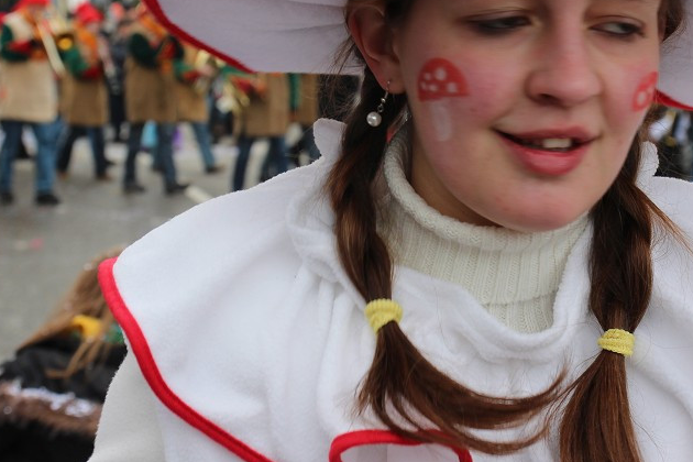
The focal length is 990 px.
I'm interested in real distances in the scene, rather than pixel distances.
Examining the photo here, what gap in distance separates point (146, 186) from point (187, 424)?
29.3ft

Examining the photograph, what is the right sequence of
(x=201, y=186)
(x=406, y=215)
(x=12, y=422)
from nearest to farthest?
(x=406, y=215) → (x=12, y=422) → (x=201, y=186)

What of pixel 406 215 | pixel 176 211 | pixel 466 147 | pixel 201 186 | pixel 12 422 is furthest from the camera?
pixel 201 186

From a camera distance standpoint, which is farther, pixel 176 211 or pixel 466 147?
pixel 176 211

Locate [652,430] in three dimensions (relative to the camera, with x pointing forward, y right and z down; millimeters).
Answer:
(1265, 392, 255)

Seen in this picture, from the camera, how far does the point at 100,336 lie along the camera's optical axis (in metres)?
2.36

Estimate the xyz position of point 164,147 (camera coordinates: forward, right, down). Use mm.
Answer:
(9461, -1713, -788)

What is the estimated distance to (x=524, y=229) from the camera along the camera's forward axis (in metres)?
1.19

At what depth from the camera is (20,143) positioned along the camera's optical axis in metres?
9.65

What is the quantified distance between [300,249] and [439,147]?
0.81 ft

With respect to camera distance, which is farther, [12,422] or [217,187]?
[217,187]

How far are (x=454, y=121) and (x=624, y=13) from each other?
232 millimetres

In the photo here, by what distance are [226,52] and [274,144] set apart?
25.0ft

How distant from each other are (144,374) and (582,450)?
0.55 m

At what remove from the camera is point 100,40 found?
1114 cm

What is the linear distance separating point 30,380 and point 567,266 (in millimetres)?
1453

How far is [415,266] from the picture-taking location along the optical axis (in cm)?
135

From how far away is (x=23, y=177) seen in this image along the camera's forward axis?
10357 mm

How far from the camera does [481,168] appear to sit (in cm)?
116

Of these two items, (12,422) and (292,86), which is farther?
(292,86)

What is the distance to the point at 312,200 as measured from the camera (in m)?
1.40

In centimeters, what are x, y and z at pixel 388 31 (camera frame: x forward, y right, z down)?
(127, 5, -26)

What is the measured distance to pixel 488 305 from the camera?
133cm
